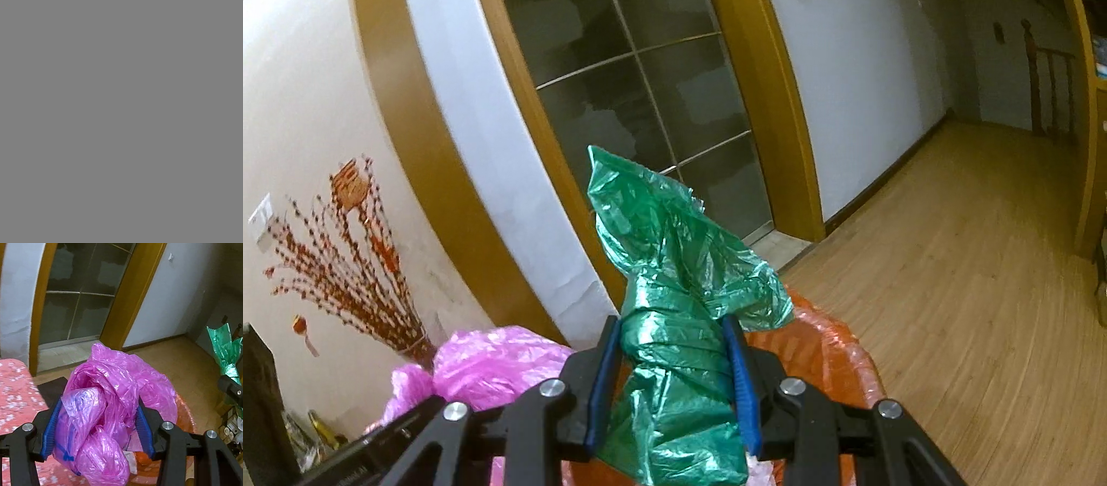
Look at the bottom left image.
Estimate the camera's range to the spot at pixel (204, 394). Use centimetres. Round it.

Looks like 192cm.

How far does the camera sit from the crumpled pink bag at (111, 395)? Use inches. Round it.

Looks like 4in.

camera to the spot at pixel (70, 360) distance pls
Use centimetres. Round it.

I'd say 140cm.

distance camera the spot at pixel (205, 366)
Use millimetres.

Looks like 2835mm.

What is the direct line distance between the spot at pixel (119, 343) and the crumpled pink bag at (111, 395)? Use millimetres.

1600mm

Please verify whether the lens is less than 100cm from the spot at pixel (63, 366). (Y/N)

N

